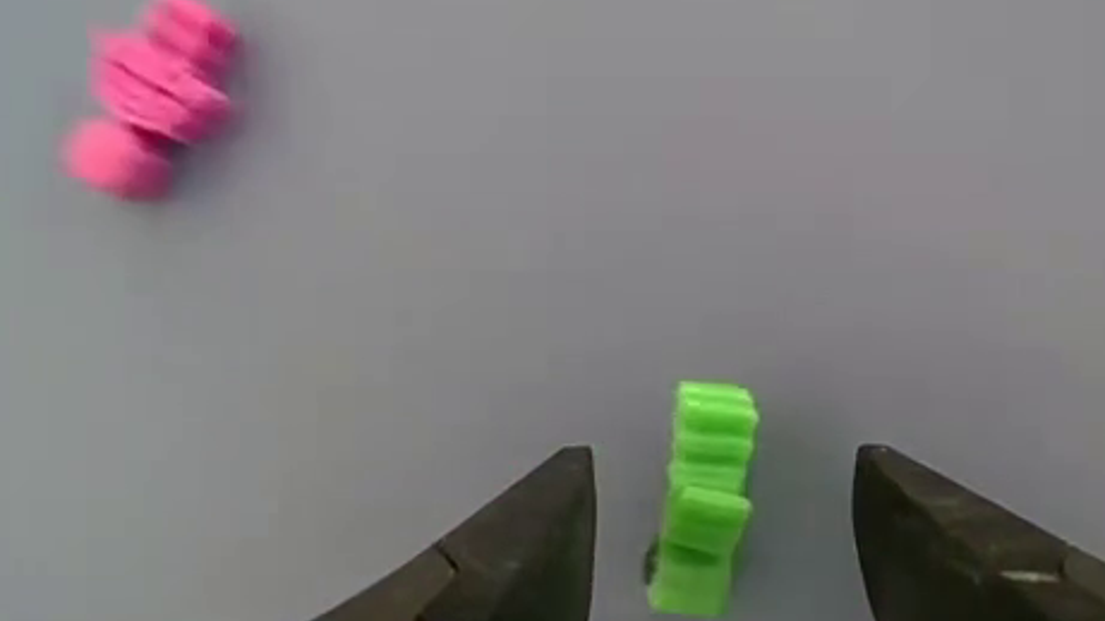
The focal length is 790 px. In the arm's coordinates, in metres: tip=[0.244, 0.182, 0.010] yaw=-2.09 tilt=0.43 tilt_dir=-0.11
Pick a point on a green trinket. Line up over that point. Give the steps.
Green trinket: at (705, 499)
Spot straight below the gripper: (736, 489)
Error right in the image ≈ -0.004 m
Error up in the image ≈ -0.001 m
Image right, in the arm's axes = (cos(yaw), sin(yaw)) = (cos(-2.09), sin(-2.09)) = (-0.496, -0.868)
Image up, in the arm's axes = (-sin(yaw), cos(yaw)) = (0.868, -0.496)
Move = error right × image right + error up × image up = -0.004 × (-0.496, -0.868) + (-0.001) × (0.868, -0.496) = (0.001, 0.004) m
New position = tip + move = (0.244, 0.182) + (0.001, 0.004) = (0.245, 0.186) m
Distance to move = √(0.001² + 0.004²) = 0.004 m
Lined up already (within 0.02 m)? 0.004 < 0.02, so yes
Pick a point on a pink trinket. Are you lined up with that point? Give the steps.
Pink trinket: at (147, 89)
Spot straight below the gripper: (736, 489)
Error right in the image ≈ -0.093 m
Error up in the image ≈ 0.061 m
Image right, in the arm's axes = (cos(yaw), sin(yaw)) = (cos(-2.09), sin(-2.09)) = (-0.496, -0.868)
Image up, in the arm's axes = (-sin(yaw), cos(yaw)) = (0.868, -0.496)
Move = error right × image right + error up × image up = -0.093 × (-0.496, -0.868) + 0.061 × (0.868, -0.496) = (0.099, 0.050) m
New position = tip + move = (0.244, 0.182) + (0.099, 0.050) = (0.343, 0.232) m
Distance to move = √(0.099² + 0.050²) = 0.111 m
Lined up (within 0.02 m)? 0.111 ≥ 0.02, so no
